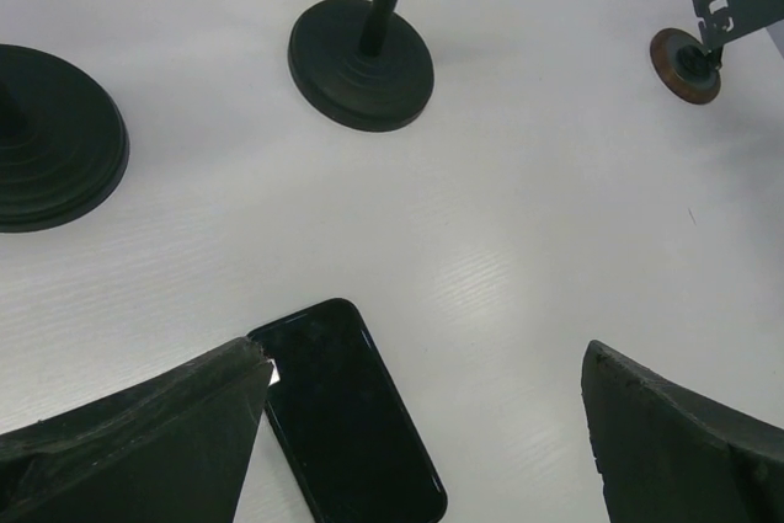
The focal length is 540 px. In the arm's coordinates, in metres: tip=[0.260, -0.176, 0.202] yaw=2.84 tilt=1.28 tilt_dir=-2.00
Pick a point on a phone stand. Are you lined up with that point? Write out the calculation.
Phone stand: at (360, 55)
Where the gripper would land if it went straight down: (314, 421)
Gap right in the image ≈ 0.007 m
Gap up in the image ≈ 0.262 m
Image right, in the arm's axes = (cos(yaw), sin(yaw)) = (cos(2.84), sin(2.84)) = (-0.955, 0.297)
Image up, in the arm's axes = (-sin(yaw), cos(yaw)) = (-0.297, -0.955)
Move = gap right × image right + gap up × image up = 0.007 × (-0.955, 0.297) + 0.262 × (-0.297, -0.955) = (-0.084, -0.248) m
Goal = tip + move = (0.260, -0.176) + (-0.084, -0.248) = (0.176, -0.424) m
Distance to move = √((-0.084)² + (-0.248)²) = 0.262 m
Lined up (within 0.02 m)? 0.262 ≥ 0.02, so no
